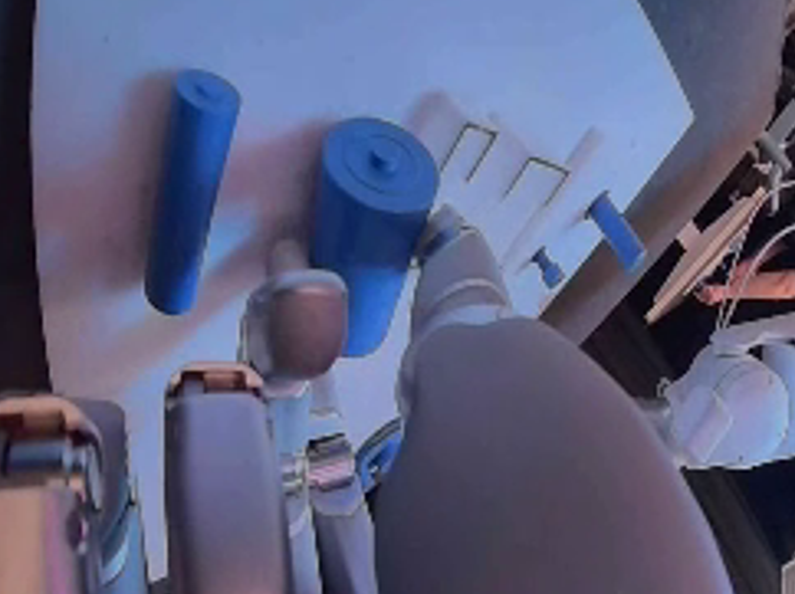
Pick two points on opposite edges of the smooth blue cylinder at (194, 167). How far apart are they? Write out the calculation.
Physical size ≈ 4.9 cm
Opposite edges: (170, 314), (210, 74)
Size in pixels = √((210 - 170)² + (314 - 74)²) = 243 px
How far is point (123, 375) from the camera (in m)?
0.132
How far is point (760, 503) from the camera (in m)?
2.024
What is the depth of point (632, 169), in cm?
27.8
